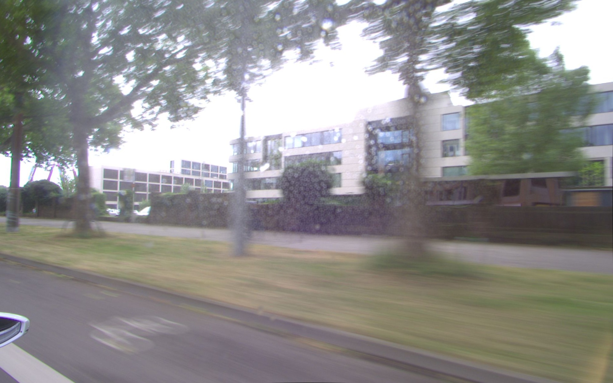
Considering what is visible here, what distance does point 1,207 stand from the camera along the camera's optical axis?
45.1 metres

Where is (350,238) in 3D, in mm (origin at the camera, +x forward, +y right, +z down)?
(14764, 2059, 1846)

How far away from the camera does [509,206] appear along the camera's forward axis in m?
13.7

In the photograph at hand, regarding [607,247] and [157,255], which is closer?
[157,255]

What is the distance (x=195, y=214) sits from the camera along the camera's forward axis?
22.9m

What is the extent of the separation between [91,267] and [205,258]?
2.53 m

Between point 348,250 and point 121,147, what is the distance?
25292 mm

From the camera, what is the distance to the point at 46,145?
94.4 ft

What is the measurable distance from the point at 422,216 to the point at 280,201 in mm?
13533

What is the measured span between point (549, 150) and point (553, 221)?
12359 mm

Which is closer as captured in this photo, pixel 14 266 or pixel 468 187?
pixel 14 266

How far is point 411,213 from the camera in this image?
6.21 m

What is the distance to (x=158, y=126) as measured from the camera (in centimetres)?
2218

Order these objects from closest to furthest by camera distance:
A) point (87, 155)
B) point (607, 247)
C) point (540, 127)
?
point (607, 247)
point (87, 155)
point (540, 127)

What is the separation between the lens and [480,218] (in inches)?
515

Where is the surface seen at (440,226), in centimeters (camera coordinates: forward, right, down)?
(1390, 592, 126)

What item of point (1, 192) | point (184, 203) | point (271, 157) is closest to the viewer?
point (184, 203)

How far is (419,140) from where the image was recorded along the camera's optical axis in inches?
245

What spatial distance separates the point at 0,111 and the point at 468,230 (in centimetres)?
2759

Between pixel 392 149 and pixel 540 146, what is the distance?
32325 millimetres

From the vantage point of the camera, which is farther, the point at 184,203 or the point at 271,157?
the point at 271,157

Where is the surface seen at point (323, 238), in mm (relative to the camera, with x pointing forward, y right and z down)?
(14503, 751, 1837)

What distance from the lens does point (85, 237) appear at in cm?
1279
